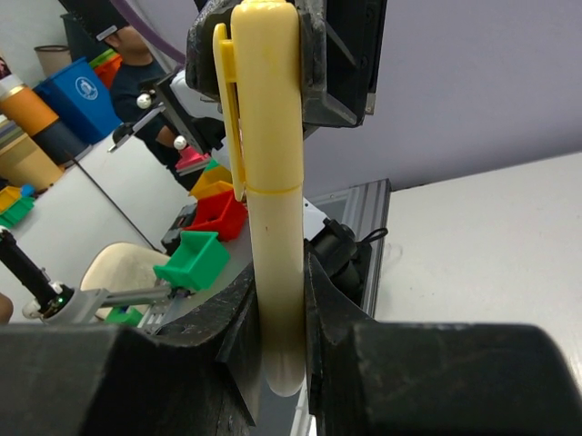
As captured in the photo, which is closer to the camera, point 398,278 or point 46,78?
point 398,278

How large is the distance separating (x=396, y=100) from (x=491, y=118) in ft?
0.577

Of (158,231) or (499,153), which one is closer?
(499,153)

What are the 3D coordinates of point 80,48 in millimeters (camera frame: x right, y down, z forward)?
(-1488, -1149, 2417)

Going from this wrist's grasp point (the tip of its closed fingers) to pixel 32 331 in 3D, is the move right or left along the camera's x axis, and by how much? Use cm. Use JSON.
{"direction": "left", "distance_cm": 2.0}

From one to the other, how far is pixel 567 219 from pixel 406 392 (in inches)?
25.12

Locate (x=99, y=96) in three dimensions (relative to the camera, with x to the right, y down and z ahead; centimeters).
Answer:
(-137.1, -82.7, 244.6)

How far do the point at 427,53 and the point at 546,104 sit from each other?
226mm

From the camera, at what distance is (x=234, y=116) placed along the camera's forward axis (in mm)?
83

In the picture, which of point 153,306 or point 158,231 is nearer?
point 153,306

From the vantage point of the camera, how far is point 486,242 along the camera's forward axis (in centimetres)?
56.8

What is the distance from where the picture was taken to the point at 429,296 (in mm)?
548

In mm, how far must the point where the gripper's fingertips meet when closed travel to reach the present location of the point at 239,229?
793

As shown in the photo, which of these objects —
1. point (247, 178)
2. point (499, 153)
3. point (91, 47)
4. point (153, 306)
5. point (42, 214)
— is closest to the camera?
point (247, 178)

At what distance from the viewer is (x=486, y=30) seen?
22.21 inches

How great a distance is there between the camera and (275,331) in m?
0.108

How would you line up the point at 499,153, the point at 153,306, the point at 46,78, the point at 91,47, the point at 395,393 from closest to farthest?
the point at 395,393 → the point at 499,153 → the point at 153,306 → the point at 46,78 → the point at 91,47

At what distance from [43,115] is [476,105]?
8.130ft

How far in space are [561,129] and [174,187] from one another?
8.557ft

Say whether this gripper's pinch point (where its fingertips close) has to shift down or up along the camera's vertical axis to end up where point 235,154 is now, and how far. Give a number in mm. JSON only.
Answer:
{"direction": "up", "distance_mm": 34}

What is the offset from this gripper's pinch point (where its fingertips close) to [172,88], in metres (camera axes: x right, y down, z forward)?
(-0.150, -0.177, 0.292)

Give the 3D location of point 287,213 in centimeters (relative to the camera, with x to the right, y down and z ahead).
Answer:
(-0.3, -0.1, 9.2)

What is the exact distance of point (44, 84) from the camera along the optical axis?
7.246ft

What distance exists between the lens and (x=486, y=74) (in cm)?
60.8

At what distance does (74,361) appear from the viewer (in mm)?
32

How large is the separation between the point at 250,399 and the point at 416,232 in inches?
23.90

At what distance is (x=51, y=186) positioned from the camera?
210.4cm
